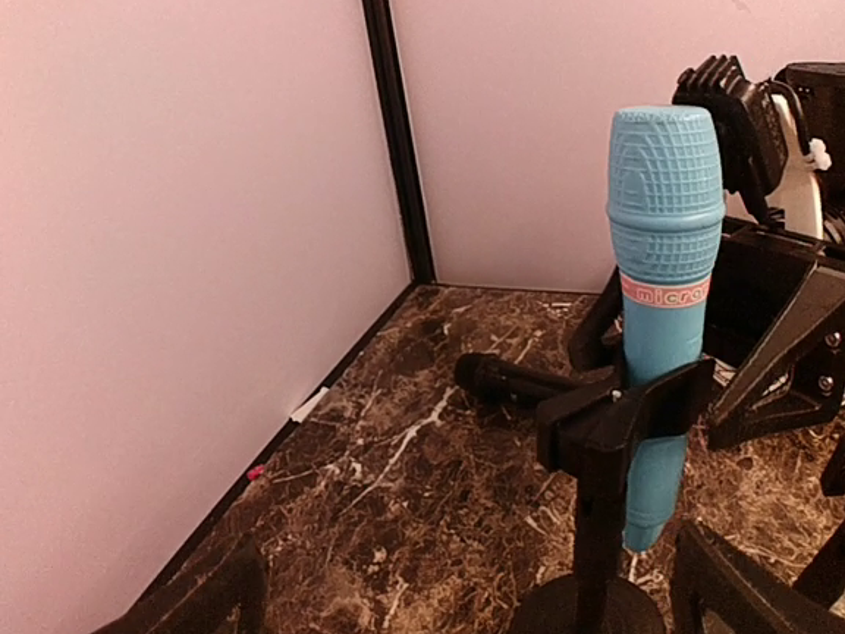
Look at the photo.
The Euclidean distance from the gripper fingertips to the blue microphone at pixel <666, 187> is 116 millimetres.
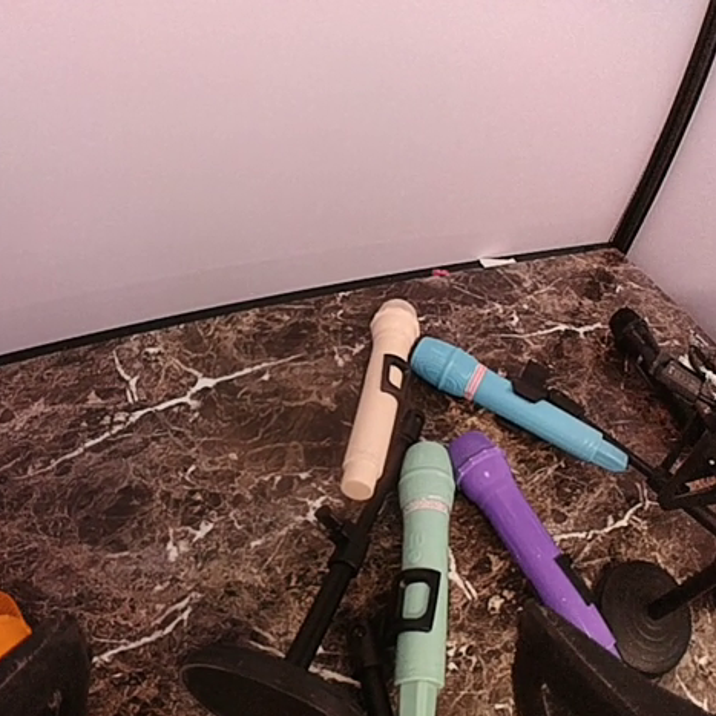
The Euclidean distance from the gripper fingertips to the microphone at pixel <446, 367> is 419 millimetres.
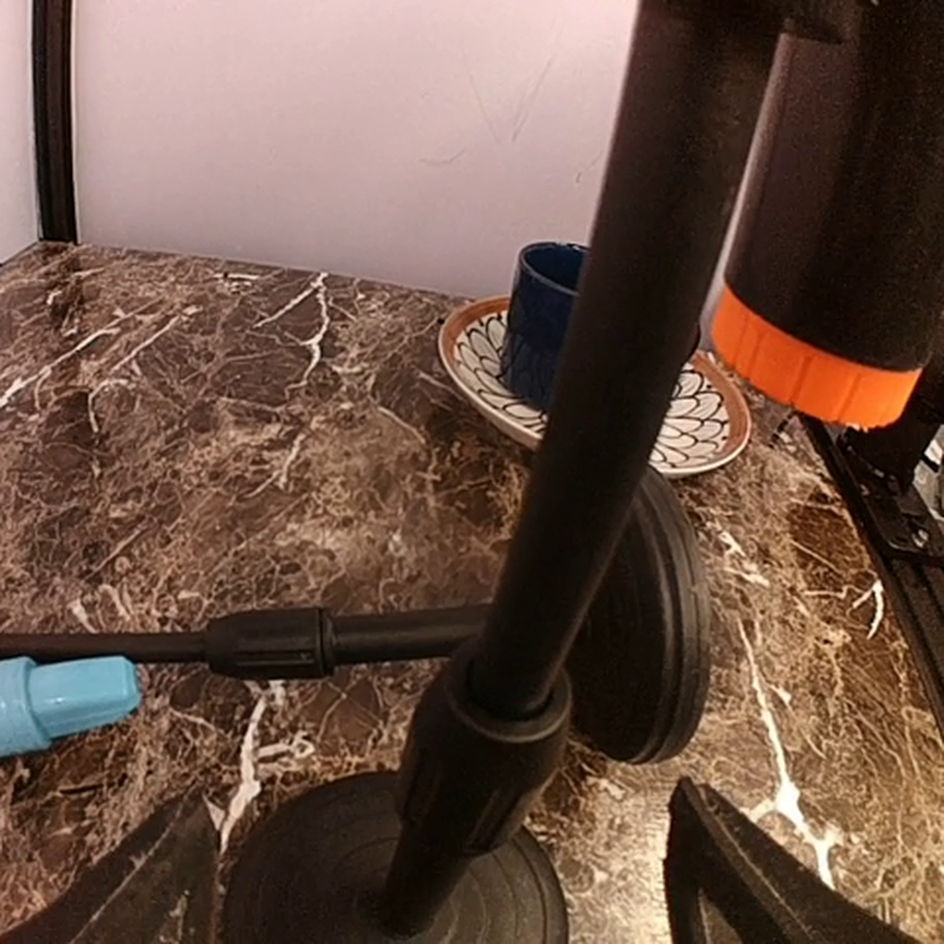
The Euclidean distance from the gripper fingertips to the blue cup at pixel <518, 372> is 345 millimetres.
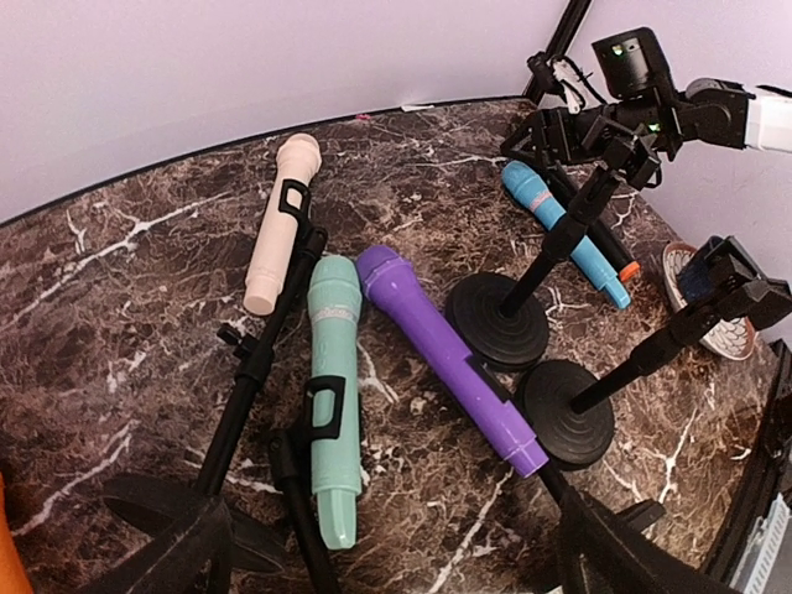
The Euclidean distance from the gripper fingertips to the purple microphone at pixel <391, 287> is 268 millimetres.
